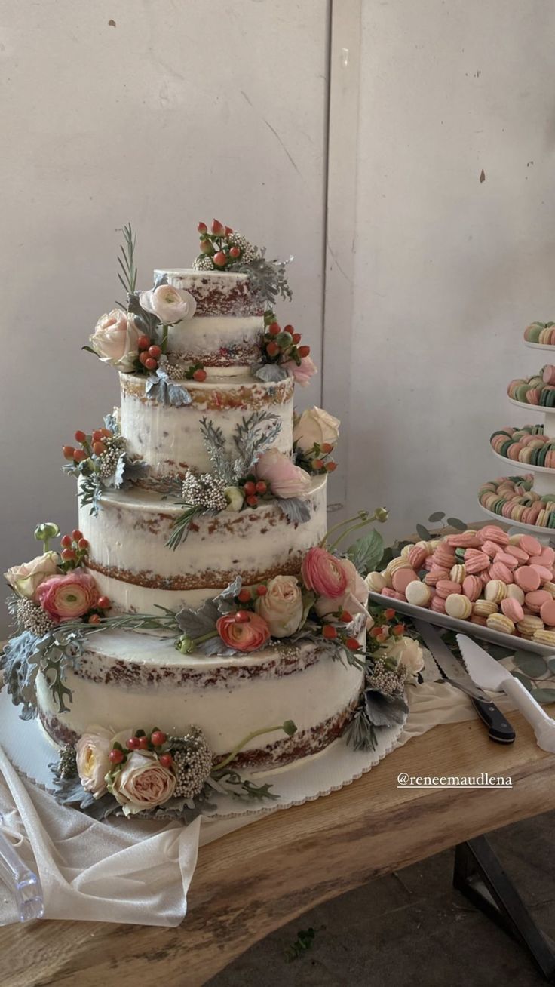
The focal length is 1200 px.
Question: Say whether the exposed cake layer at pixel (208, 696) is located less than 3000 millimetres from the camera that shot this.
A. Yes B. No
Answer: A

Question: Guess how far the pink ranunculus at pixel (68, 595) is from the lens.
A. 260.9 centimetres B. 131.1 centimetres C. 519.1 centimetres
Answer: B

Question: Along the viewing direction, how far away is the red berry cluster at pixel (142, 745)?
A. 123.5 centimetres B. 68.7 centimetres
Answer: A

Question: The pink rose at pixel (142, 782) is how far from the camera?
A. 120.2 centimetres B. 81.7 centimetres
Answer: A

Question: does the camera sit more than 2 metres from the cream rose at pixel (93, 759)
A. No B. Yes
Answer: A

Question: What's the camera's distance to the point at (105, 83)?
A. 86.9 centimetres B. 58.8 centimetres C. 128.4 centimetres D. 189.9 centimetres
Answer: D

